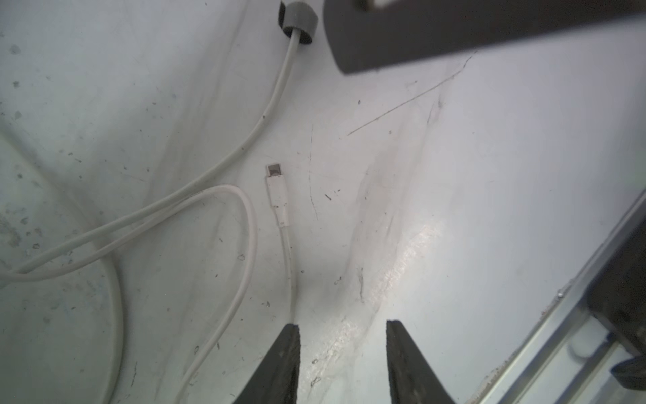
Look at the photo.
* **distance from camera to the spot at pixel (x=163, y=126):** 5.1 in.
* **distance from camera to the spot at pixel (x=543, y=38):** 5.7 in.
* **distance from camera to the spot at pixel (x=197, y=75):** 5.1 in.
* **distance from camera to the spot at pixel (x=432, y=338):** 5.5 in.
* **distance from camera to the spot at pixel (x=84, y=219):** 5.0 in.
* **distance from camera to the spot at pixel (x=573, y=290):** 5.8 in.
